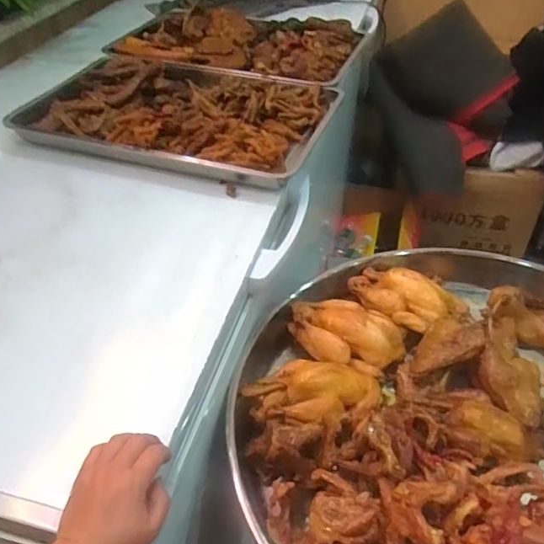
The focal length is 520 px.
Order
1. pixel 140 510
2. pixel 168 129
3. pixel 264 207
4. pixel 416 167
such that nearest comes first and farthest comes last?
1. pixel 140 510
2. pixel 264 207
3. pixel 168 129
4. pixel 416 167

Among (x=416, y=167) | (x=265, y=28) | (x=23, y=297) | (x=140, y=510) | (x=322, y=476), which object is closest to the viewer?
(x=140, y=510)

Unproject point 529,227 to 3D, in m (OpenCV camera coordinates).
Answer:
(0.985, -0.168, 1.998)

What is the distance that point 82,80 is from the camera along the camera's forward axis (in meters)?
1.201

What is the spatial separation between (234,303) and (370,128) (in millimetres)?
2194

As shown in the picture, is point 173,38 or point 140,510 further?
point 173,38

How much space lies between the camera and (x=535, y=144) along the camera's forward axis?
1856 millimetres

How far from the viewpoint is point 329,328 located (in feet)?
2.738

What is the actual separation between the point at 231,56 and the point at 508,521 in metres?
1.187

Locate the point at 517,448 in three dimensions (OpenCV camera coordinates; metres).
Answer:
(0.328, 0.235, 0.683)

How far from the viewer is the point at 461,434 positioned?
2.243ft

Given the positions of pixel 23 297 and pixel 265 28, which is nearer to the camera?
pixel 23 297

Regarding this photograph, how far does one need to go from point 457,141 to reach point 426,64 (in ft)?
1.128

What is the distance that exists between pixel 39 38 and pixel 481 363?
1554 millimetres

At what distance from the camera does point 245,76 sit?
1.170m

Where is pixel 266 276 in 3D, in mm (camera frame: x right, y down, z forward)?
(-8, 8, 802)

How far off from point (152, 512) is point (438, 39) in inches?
74.78

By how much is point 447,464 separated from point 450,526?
100mm

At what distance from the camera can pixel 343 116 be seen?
1.710 metres

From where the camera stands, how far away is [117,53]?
133.1 cm

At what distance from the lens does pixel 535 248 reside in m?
2.053

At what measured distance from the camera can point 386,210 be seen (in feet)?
6.620

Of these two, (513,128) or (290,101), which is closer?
(290,101)
